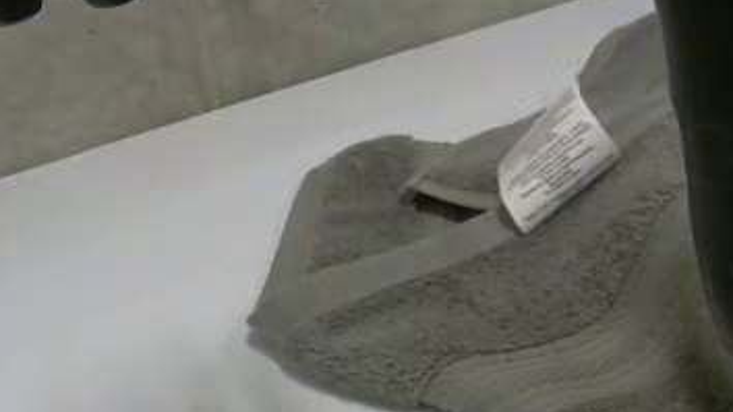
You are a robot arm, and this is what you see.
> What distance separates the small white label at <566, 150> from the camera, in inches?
11.8 in.
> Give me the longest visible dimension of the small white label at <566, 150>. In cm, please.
4.5 cm.
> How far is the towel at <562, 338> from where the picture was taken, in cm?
27.0 cm.
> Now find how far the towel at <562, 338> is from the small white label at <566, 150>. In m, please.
0.073 m.
